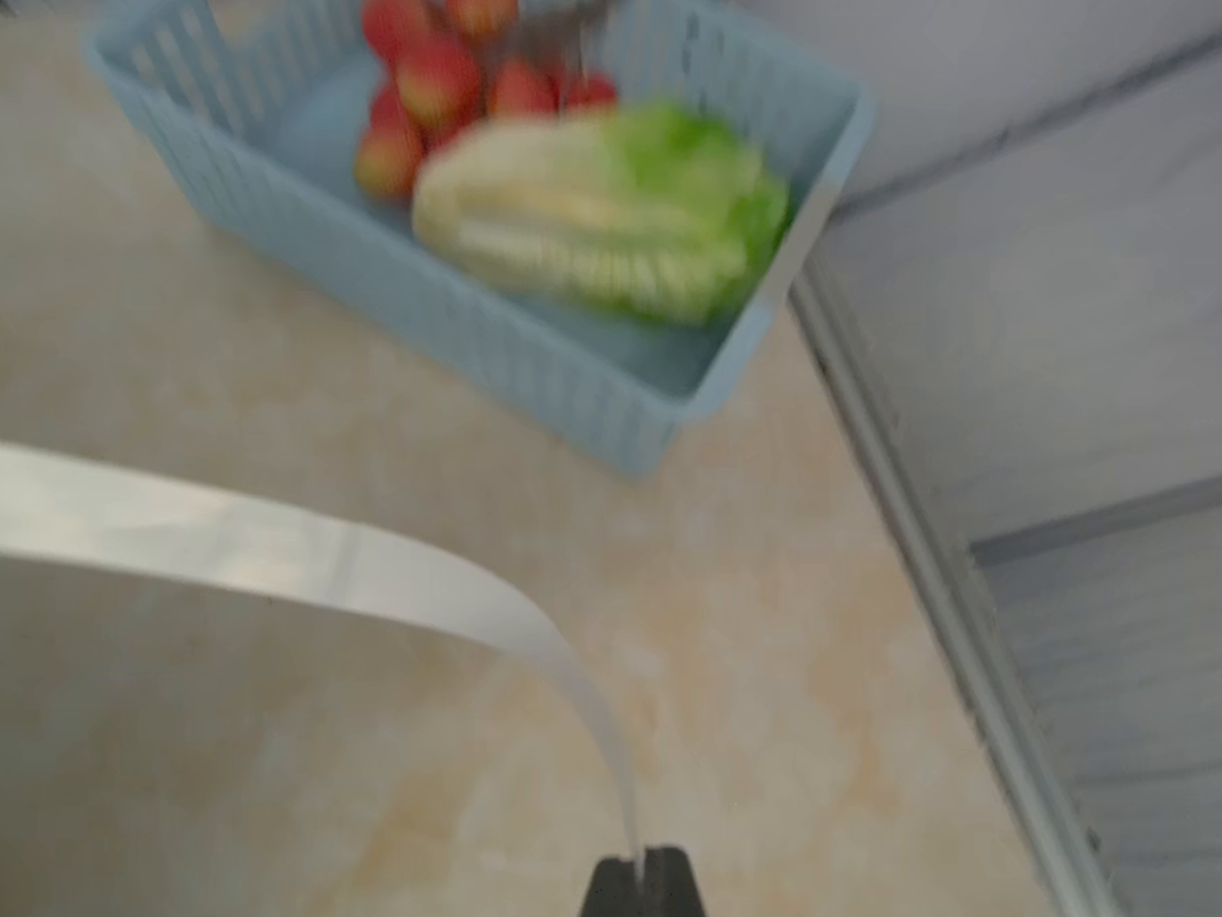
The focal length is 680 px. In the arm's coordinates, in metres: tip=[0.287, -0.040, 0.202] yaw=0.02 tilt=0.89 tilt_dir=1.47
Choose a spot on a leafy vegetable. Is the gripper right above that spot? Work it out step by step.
Leafy vegetable: pixel (612, 210)
Spot straight below the gripper: (560, 825)
Error right in the picture ~ 0.010 m
Error up in the picture ~ 0.236 m
Picture right, in the arm's axes = (cos(yaw), sin(yaw)) = (cos(0.02), sin(0.02)) = (1.000, 0.020)
Picture up, in the arm's axes = (-sin(yaw), cos(yaw)) = (-0.020, 1.000)
Move = error right * picture right + error up * picture up = 0.010 * (1.000, 0.020) + 0.236 * (-0.020, 1.000) = (0.005, 0.236) m
Target = tip + move = (0.287, -0.040) + (0.005, 0.236) = (0.292, 0.196) m
Distance to move = sqrt(0.005**2 + 0.236**2) = 0.236 m
Lined up (within 0.02 m)? 0.236 >= 0.02, so no
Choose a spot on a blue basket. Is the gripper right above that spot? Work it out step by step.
Blue basket: pixel (249, 109)
Spot straight below the gripper: (560, 825)
Error right in the picture ~ -0.164 m
Error up in the picture ~ 0.289 m
Picture right, in the arm's axes = (cos(yaw), sin(yaw)) = (cos(0.02), sin(0.02)) = (1.000, 0.020)
Picture up, in the arm's axes = (-sin(yaw), cos(yaw)) = (-0.020, 1.000)
Move = error right * picture right + error up * picture up = -0.164 * (1.000, 0.020) + 0.289 * (-0.020, 1.000) = (-0.170, 0.286) m
Target = tip + move = (0.287, -0.040) + (-0.170, 0.286) = (0.117, 0.246) m
Distance to move = sqrt((-0.170)**2 + 0.286**2) = 0.333 m
Lined up (within 0.02 m)? 0.333 >= 0.02, so no
